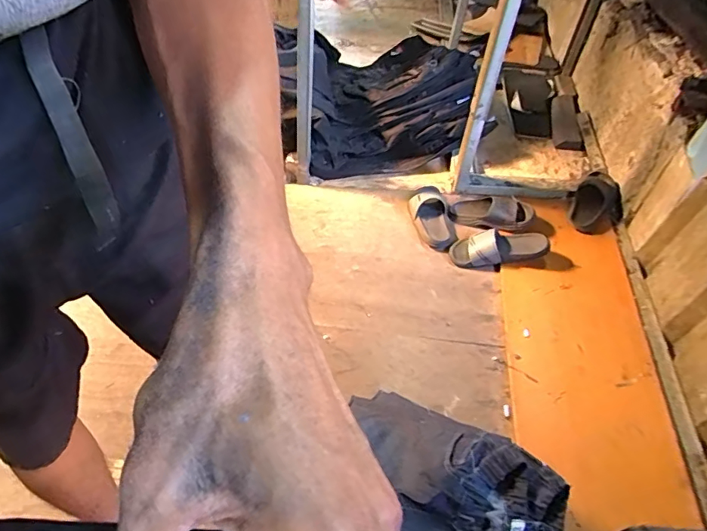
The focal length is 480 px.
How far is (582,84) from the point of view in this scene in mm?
2417

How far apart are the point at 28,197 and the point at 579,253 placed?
1.617m

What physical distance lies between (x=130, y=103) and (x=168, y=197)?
99 mm

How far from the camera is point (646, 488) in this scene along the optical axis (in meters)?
1.114

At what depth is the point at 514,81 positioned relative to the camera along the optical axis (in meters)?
2.687

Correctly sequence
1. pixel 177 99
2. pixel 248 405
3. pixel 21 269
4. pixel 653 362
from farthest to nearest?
pixel 653 362 > pixel 21 269 > pixel 177 99 > pixel 248 405

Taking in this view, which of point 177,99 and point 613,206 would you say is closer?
point 177,99

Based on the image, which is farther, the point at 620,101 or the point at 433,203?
the point at 620,101

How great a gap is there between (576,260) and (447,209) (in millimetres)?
451

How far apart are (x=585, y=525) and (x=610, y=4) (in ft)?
7.680

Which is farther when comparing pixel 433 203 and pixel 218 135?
pixel 433 203

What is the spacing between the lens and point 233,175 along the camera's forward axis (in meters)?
0.182

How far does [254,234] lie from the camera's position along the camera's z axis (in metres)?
0.172

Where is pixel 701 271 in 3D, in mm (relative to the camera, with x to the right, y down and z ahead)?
(931, 15, 1372)

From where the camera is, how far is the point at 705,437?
1236mm

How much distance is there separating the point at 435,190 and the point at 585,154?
0.718 metres

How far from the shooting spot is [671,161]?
156.6 centimetres

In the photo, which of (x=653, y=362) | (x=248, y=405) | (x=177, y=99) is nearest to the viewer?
(x=248, y=405)

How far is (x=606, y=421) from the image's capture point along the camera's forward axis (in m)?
1.259

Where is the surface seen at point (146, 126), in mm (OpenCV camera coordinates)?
(-200, -133, 450)

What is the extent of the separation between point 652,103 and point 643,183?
11.17 inches

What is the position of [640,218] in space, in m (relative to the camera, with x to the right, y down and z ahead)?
(0.950, -0.155, 1.685)

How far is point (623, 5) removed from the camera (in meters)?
2.260
